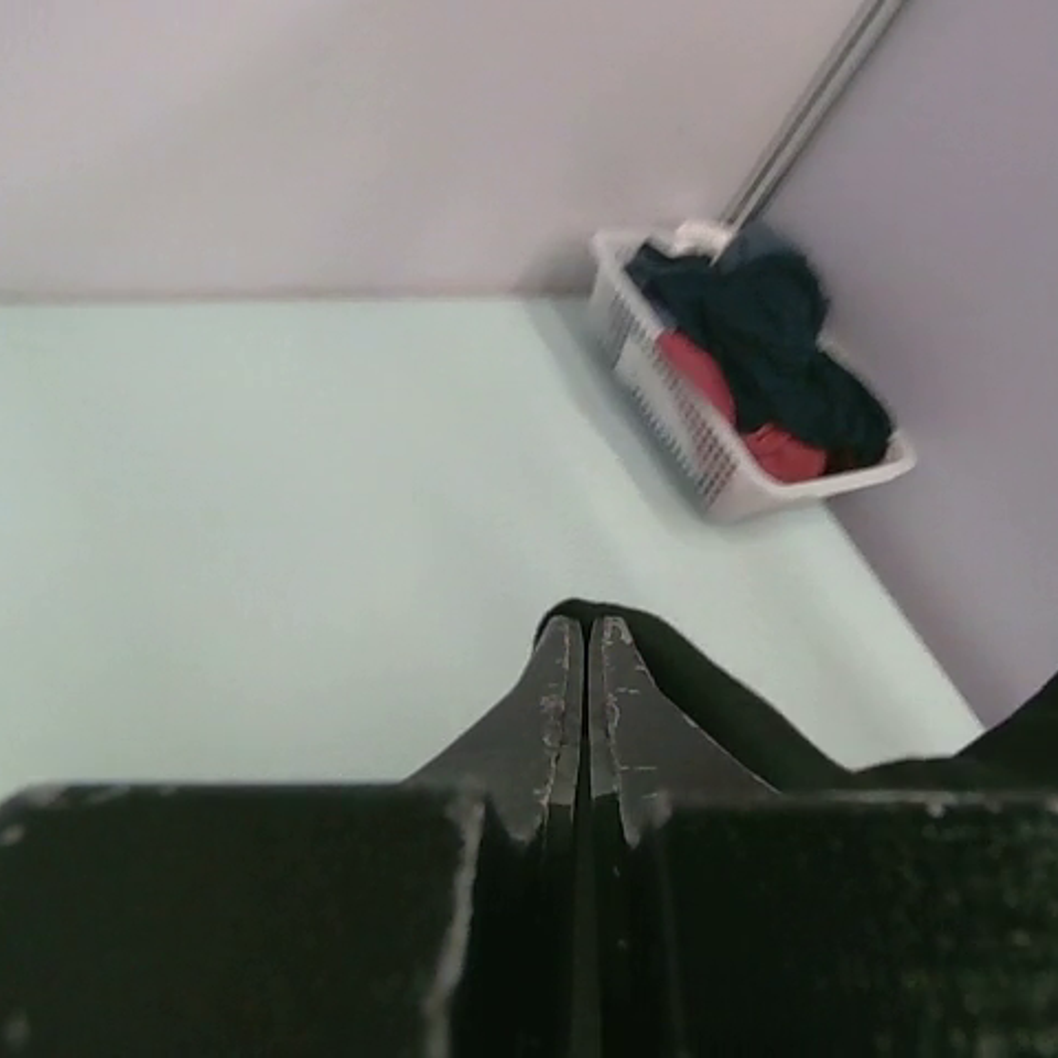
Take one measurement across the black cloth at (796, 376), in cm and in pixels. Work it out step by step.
True size: about 28.9 cm
Edges: (710, 257), (861, 467)
Size in the image = sqrt((861 - 710)^2 + (467 - 257)^2) = 259 px
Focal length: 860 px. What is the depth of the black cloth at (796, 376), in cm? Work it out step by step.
Distance = focal length * true size / size in the image = 860 * 28.9 / 259 = 96.0 cm
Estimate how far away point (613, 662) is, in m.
0.117
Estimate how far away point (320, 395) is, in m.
0.711
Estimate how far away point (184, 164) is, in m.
0.598
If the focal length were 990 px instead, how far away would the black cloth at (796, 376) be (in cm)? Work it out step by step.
Distance = focal length * true size / size in the image = 990 * 28.9 / 259 = 110.5 cm
